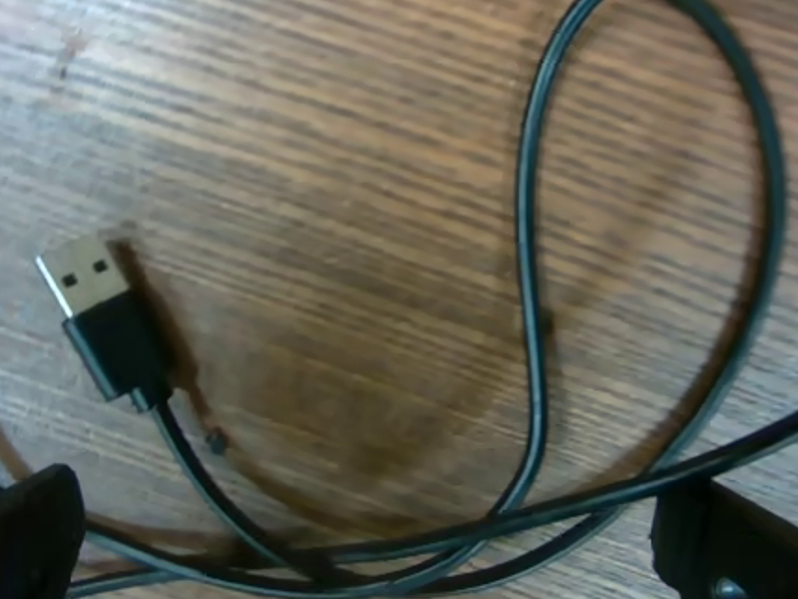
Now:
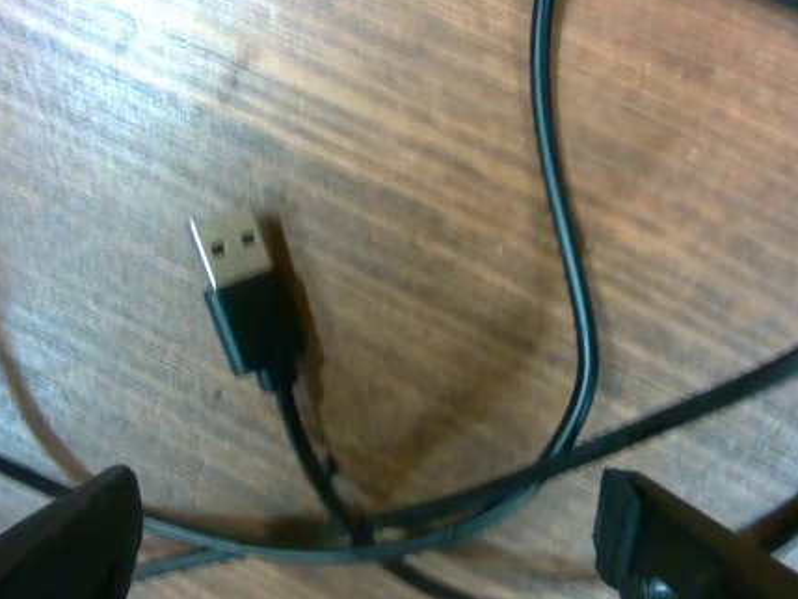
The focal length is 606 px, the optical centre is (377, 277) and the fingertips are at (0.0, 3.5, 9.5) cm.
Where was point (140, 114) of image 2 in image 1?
out of view
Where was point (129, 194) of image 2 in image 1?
out of view
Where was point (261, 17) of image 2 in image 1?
[79, 5]
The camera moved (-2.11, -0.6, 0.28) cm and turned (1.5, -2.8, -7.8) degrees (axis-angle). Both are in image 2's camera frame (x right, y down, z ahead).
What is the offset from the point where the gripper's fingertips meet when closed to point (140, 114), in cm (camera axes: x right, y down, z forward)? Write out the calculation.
Match in image 1: out of view, so can't triangulate
Estimated depth ~ 11.8 cm
Right of the camera = (x - centre x) * depth / focal length = (140 - 377) * 11.8 / 606 = -4.6 cm
Down from the camera = (y - centre y) * depth / focal length = (114 - 277) * 11.8 / 606 = -3.2 cm
Offset = (right, down, depth) - fingertips = (-4.6, -3.2, 11.8) - (0.0, 3.5, 9.5) = (-4.6, -6.7, 2.3) cm
Between the fingers? no
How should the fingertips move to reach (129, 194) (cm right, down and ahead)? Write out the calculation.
Match in image 1: out of view, so can't triangulate
Estimated depth ~ 12.0 cm
Right of the camera = (x - centre x) * depth / focal length = (129 - 377) * 12.0 / 606 = -4.9 cm
Down from the camera = (y - centre y) * depth / focal length = (194 - 277) * 12.0 / 606 = -1.6 cm
Offset = (right, down, depth) - fingertips = (-4.9, -1.6, 12.0) - (0.0, 3.5, 9.5) = (-4.9, -5.1, 2.5) cm
Between the fingers? no
